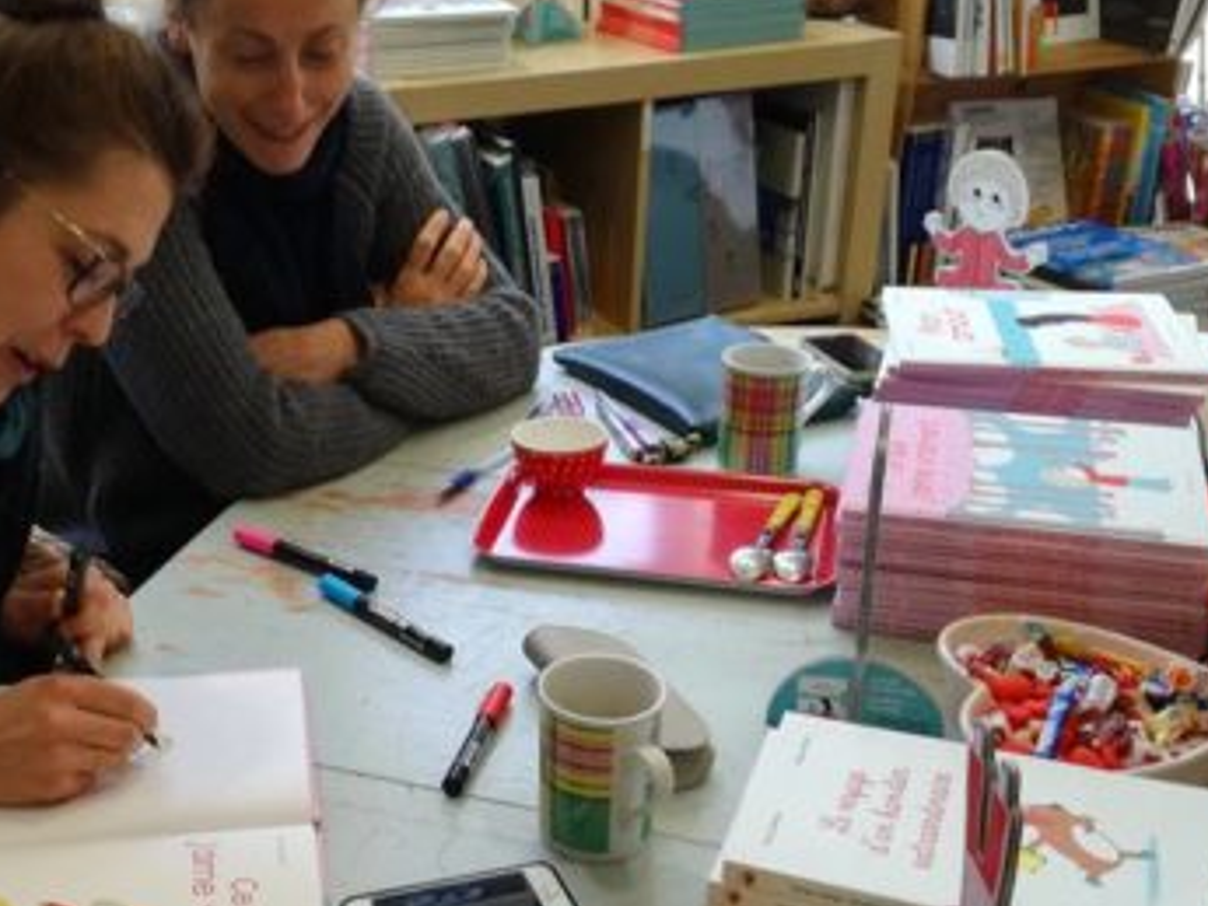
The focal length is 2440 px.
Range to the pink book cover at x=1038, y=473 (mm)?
1518 mm
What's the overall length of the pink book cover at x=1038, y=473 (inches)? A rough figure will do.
9 in
